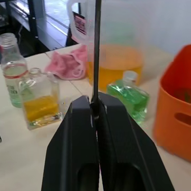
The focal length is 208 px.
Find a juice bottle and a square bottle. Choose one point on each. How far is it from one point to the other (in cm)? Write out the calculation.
Juice bottle: at (12, 68), depth ≈ 50.2 cm
Square bottle: at (39, 98), depth ≈ 47.0 cm
Difference across the image ≈ 9.8 cm
Depth difference = 50.2 - 47.0 = 3.2 cm
Distance = √(difference across the image² + depth difference²) = √(9.8² + 3.2²) = 10.3 cm
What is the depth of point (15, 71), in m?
0.504
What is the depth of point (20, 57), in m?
0.505
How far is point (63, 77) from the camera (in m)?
0.658
